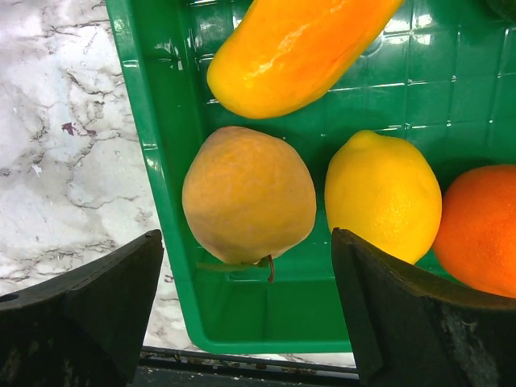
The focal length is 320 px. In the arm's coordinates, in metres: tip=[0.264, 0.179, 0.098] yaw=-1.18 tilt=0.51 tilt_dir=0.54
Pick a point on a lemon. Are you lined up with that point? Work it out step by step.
Lemon: pixel (382, 191)
Spot straight below the gripper: (249, 233)
Offset right in the image ~ 0.067 m
Offset up in the image ~ 0.013 m
Image right, in the arm's axes = (cos(yaw), sin(yaw)) = (cos(-1.18), sin(-1.18)) = (0.381, -0.925)
Image up, in the arm's axes = (-sin(yaw), cos(yaw)) = (0.925, 0.381)
Move = offset right * image right + offset up * image up = 0.067 * (0.381, -0.925) + 0.013 * (0.925, 0.381) = (0.038, -0.057) m
Target = tip + move = (0.264, 0.179) + (0.038, -0.057) = (0.302, 0.122) m
Length of the move = sqrt(0.038**2 + (-0.057)**2) = 0.069 m
Lined up (within 0.02 m)? 0.069 >= 0.02, so no
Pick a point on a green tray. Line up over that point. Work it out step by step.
Green tray: pixel (432, 85)
Spot straight below the gripper: (249, 233)
Offset right in the image ~ 0.106 m
Offset up in the image ~ 0.065 m
Image right, in the arm's axes = (cos(yaw), sin(yaw)) = (cos(-1.18), sin(-1.18)) = (0.381, -0.925)
Image up, in the arm's axes = (-sin(yaw), cos(yaw)) = (0.925, 0.381)
Move = offset right * image right + offset up * image up = 0.106 * (0.381, -0.925) + 0.065 * (0.925, 0.381) = (0.101, -0.073) m
Target = tip + move = (0.264, 0.179) + (0.101, -0.073) = (0.365, 0.106) m
Length of the move = sqrt(0.101**2 + (-0.073)**2) = 0.125 m
Already lined up (within 0.02 m)? 0.125 >= 0.02, so no
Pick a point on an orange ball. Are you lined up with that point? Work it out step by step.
Orange ball: pixel (476, 239)
Spot straight below the gripper: (249, 233)
Offset right in the image ~ 0.117 m
Offset up in the image ~ -0.011 m
Image right, in the arm's axes = (cos(yaw), sin(yaw)) = (cos(-1.18), sin(-1.18)) = (0.381, -0.925)
Image up, in the arm's axes = (-sin(yaw), cos(yaw)) = (0.925, 0.381)
Move = offset right * image right + offset up * image up = 0.117 * (0.381, -0.925) + (-0.011) * (0.925, 0.381) = (0.034, -0.112) m
Target = tip + move = (0.264, 0.179) + (0.034, -0.112) = (0.298, 0.067) m
Length of the move = sqrt(0.034**2 + (-0.112)**2) = 0.117 m
Lined up (within 0.02 m)? 0.117 >= 0.02, so no
